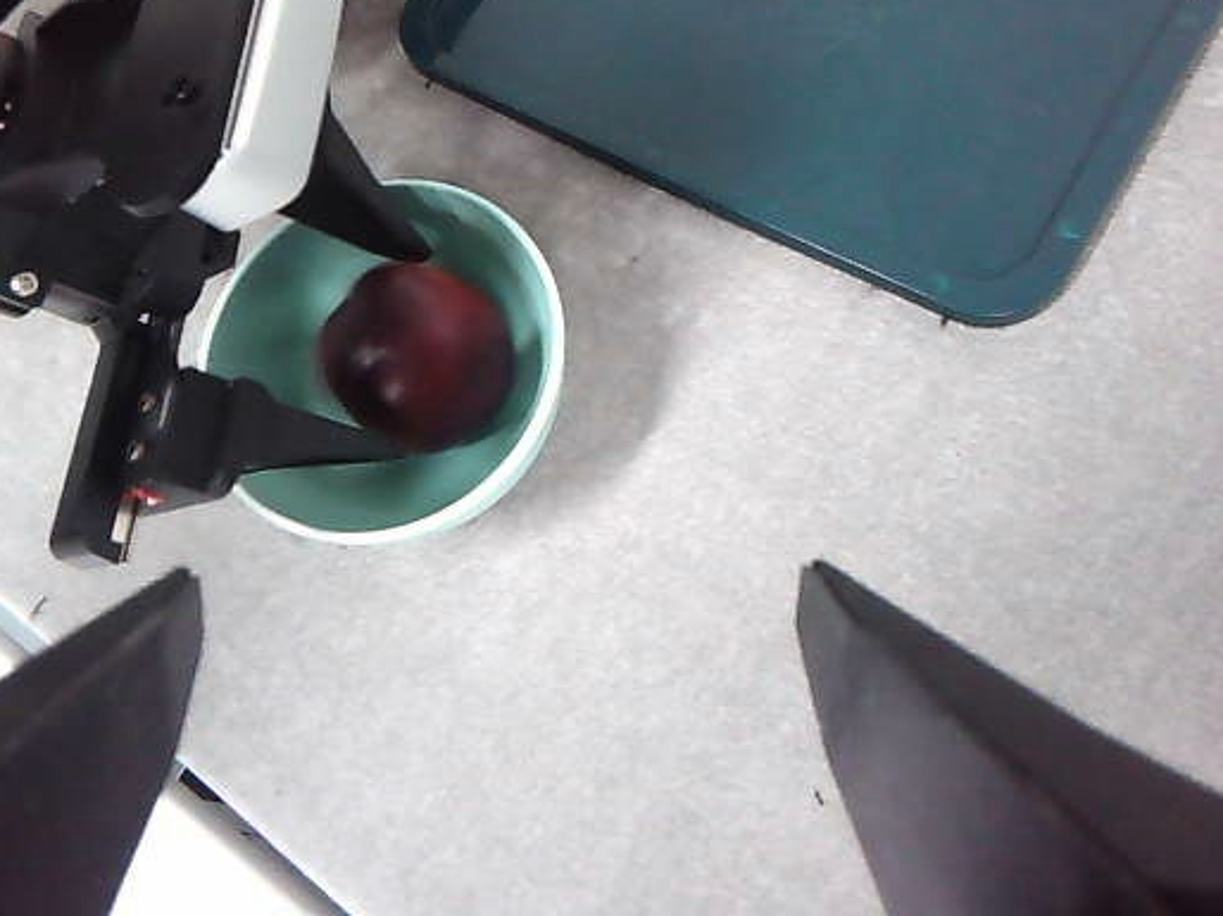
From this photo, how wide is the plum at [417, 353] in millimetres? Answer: 61 millimetres
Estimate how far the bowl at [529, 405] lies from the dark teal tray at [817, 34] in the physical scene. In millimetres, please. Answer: 176 millimetres
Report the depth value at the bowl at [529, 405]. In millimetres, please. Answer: 344 millimetres
